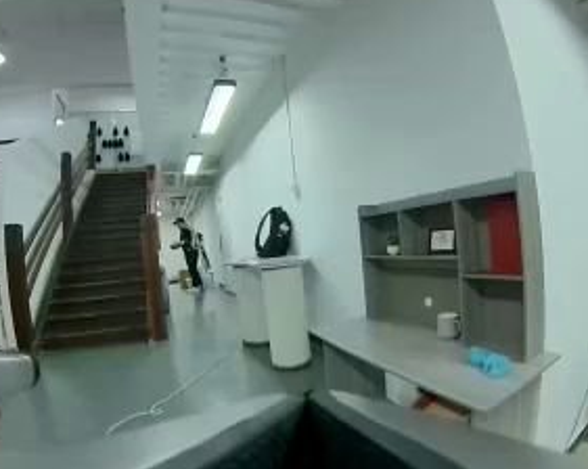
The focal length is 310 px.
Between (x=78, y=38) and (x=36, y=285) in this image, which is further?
(x=78, y=38)

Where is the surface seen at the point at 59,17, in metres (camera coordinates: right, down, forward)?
(-4.663, -4.255, 4.766)

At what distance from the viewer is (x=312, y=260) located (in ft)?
8.213

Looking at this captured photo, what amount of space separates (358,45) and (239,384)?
2279 millimetres

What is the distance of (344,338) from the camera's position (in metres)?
1.366

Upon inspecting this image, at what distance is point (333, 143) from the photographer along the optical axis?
2.063 m

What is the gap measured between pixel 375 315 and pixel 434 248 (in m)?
0.529

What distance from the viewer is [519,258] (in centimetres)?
92.7

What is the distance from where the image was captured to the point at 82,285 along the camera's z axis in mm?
3563

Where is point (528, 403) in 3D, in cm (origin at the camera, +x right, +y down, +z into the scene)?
(79.7, 58.0, 84.9)

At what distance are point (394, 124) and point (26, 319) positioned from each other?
11.903 ft

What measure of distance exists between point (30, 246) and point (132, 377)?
222.3cm

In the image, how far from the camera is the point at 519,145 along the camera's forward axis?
0.930 m

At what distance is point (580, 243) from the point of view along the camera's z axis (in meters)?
1.032

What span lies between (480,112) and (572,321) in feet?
3.002

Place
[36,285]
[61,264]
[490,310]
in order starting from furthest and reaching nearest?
[61,264]
[36,285]
[490,310]

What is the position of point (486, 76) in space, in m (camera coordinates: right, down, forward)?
(0.723, -0.603, 1.010)

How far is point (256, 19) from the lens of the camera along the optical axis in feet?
7.299

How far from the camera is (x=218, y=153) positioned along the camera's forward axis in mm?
5348

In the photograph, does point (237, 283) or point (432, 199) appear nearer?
point (432, 199)

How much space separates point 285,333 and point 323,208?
3.079ft

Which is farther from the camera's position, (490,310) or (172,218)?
(172,218)

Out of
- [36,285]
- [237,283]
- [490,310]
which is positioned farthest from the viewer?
[36,285]
